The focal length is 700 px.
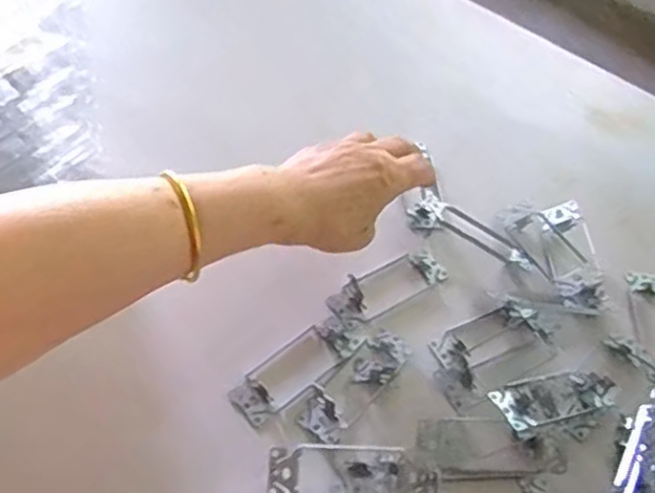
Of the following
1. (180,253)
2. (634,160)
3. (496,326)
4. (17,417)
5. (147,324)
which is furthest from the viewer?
(634,160)

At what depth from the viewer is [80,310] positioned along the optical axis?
0.367m

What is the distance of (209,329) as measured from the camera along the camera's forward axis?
51.8 centimetres

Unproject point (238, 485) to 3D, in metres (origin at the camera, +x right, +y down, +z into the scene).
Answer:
(-0.059, 0.159, 0.461)

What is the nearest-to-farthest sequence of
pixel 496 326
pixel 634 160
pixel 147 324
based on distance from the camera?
1. pixel 147 324
2. pixel 496 326
3. pixel 634 160

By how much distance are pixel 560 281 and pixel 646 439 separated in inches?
5.56

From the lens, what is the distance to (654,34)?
234.3 centimetres

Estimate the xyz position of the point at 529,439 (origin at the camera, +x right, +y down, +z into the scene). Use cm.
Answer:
(14.4, 13.8, 50.8)

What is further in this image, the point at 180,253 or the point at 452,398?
the point at 452,398

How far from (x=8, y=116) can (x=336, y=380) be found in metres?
0.304

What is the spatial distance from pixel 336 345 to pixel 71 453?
0.666 feet

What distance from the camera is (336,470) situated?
47.2 centimetres

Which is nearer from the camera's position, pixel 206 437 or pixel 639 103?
pixel 206 437

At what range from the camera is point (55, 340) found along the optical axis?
0.373m

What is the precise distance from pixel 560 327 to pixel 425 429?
14.4 cm

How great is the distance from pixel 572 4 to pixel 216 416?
92.25 inches

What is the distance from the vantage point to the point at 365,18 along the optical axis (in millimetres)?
812

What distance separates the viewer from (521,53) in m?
0.794

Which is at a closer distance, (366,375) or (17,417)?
(17,417)

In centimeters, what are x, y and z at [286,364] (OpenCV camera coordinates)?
(-3.0, 8.8, 51.9)

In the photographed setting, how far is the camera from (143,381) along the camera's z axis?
48.7cm

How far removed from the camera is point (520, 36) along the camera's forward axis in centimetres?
80.7

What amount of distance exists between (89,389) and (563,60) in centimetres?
62.3
